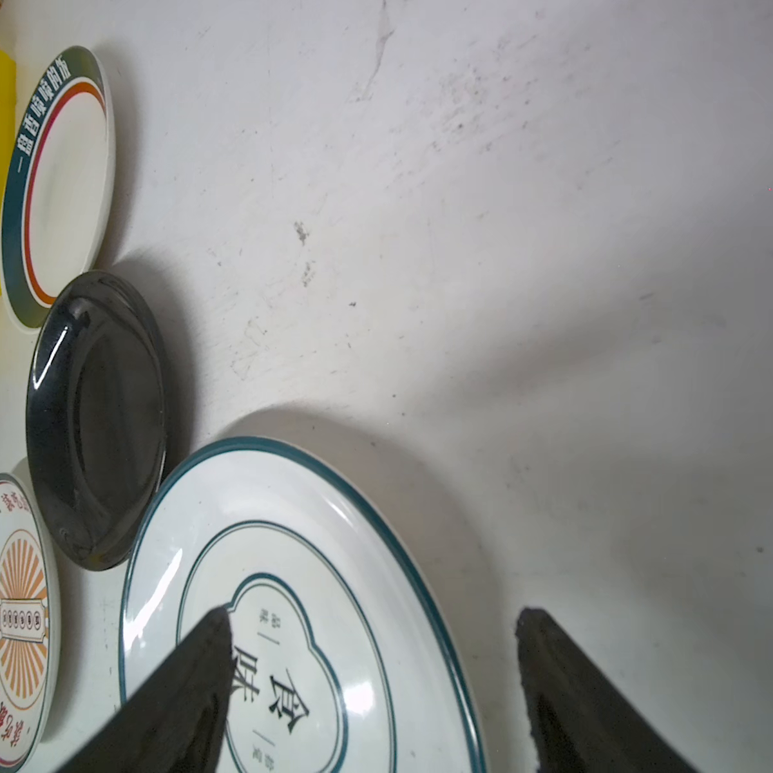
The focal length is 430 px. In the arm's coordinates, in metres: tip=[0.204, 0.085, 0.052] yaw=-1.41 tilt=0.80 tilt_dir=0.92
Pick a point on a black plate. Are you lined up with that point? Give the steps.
Black plate: pixel (98, 414)
Where the gripper would land if lowered vertically: (430, 586)
Offset right in the image ≈ -0.223 m
Offset up in the image ≈ 0.046 m
Image right, in the arm's axes = (cos(yaw), sin(yaw)) = (cos(-1.41), sin(-1.41)) = (0.160, -0.987)
Image up, in the arm's axes = (-sin(yaw), cos(yaw)) = (0.987, 0.160)
Move = offset right * image right + offset up * image up = -0.223 * (0.160, -0.987) + 0.046 * (0.987, 0.160) = (0.010, 0.227) m
Goal = tip + move = (0.204, 0.085) + (0.010, 0.227) = (0.214, 0.312) m
Distance to move = sqrt(0.010^2 + 0.227^2) = 0.227 m
Lined up (within 0.02 m)? 0.227 >= 0.02, so no
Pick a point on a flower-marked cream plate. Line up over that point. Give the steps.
Flower-marked cream plate: pixel (261, 538)
Where the gripper would land if lowered vertically: (430, 586)
Offset right in the image ≈ -0.081 m
Offset up in the image ≈ -0.002 m
Image right, in the arm's axes = (cos(yaw), sin(yaw)) = (cos(-1.41), sin(-1.41)) = (0.160, -0.987)
Image up, in the arm's axes = (-sin(yaw), cos(yaw)) = (0.987, 0.160)
Move = offset right * image right + offset up * image up = -0.081 * (0.160, -0.987) + (-0.002) * (0.987, 0.160) = (-0.015, 0.080) m
Goal = tip + move = (0.204, 0.085) + (-0.015, 0.080) = (0.189, 0.165) m
Distance to move = sqrt((-0.015)^2 + 0.080^2) = 0.081 m
Lined up already (within 0.02 m)? 0.081 >= 0.02, so no
